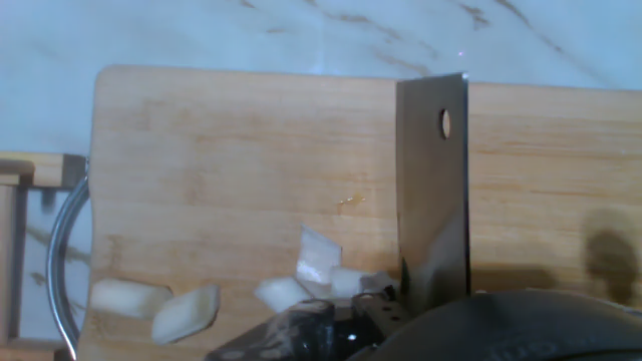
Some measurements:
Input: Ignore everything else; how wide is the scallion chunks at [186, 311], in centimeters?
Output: 2.2 cm
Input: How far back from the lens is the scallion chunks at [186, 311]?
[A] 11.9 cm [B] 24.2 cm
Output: B
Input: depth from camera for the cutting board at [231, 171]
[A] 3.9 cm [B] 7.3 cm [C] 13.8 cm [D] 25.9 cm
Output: D
